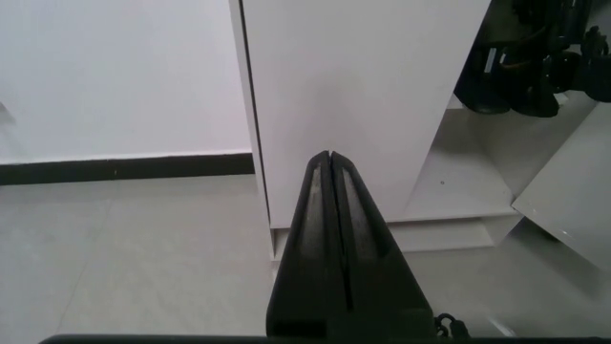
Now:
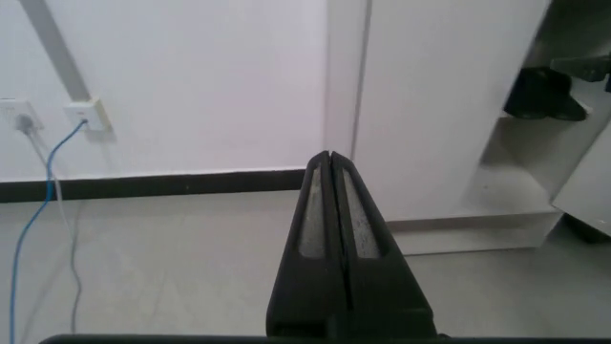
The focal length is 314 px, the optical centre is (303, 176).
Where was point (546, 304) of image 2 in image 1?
[496, 314]
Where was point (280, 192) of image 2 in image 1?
[217, 177]
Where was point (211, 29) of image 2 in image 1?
out of view
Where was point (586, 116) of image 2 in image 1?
[558, 111]
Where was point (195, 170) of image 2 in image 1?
[117, 155]
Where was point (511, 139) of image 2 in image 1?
[480, 124]
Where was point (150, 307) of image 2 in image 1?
[54, 314]
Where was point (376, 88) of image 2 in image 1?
[266, 79]
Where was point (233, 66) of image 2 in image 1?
[133, 34]
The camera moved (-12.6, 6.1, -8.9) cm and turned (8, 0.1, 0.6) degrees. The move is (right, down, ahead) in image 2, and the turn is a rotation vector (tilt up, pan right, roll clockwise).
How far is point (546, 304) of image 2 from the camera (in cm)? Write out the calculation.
Same point in image 1: (496, 314)
Lens distortion: small
Corrected for the turn = (496, 314) rotated by (-8, -0.1, -0.6) degrees = (512, 368)
Disparity in y = 368 - 304 = 64 px
Pixels from centre = 368 - 176 = 192 px
Depth = (focal length * move down - pixels from centre * move ahead) / disparity = (314 * 6.1 - 192 * (-8.9)) / 64 = (1915.4 - (-1708.8)) / 64 = 3624.2 / 64 = 56.6 cm
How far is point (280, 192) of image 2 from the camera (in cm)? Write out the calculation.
Same point in image 1: (217, 177)
Lens distortion: small
Corrected for the turn = (217, 177) rotated by (-8, -0.1, -0.6) degrees = (216, 222)
Disparity in x = 216 - 280 = -64 px
Pixels from centre = 216 - 303 = -87 px
Depth = (focal length * move right - pixels from centre * move ahead) / disparity = (314 * (-12.6) - (-87) * (-8.9)) / (-64) = (-3956.4 - 774.3) / (-64) = -4730.7 / (-64) = 73.9 cm
